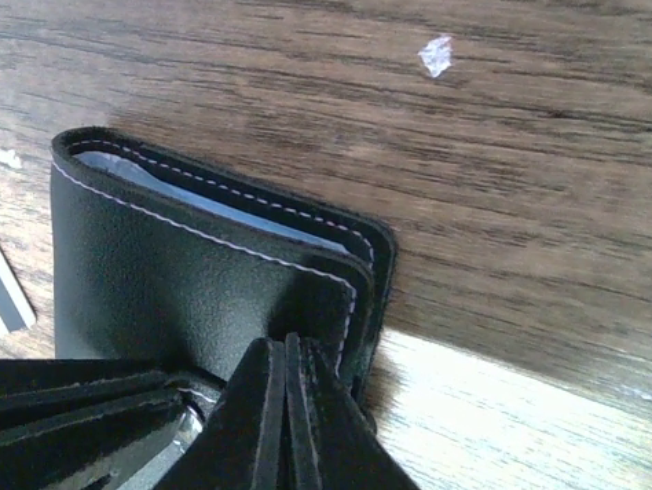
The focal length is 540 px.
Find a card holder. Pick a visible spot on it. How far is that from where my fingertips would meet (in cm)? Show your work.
Where the fingertips would meet: at (285, 370), depth ≈ 9.5 cm
Card holder: at (189, 259), depth ≈ 9.6 cm
Ahead = object depth - fingertip depth = 9.6 - 9.5 = 0.1 cm
Right of the fingertips ≈ -1.7 cm
Down from the fingertips ≈ -2.0 cm
Distance = sqrt(ahead^2 + right^2 + down^2) = sqrt(0.1^2 + (-1.7)^2 + (-2.0)^2) = 2.6 cm
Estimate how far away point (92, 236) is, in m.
0.106
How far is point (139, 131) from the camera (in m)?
0.118
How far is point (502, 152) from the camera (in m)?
0.082
